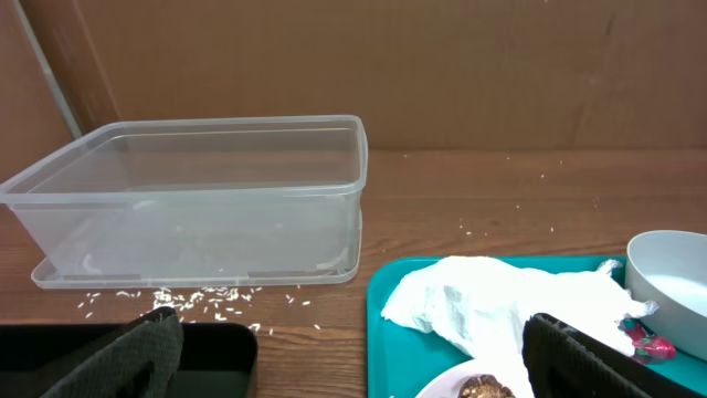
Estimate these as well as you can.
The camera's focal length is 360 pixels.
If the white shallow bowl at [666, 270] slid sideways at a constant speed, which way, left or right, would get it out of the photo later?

left

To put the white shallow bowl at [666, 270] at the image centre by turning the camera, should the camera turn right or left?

right

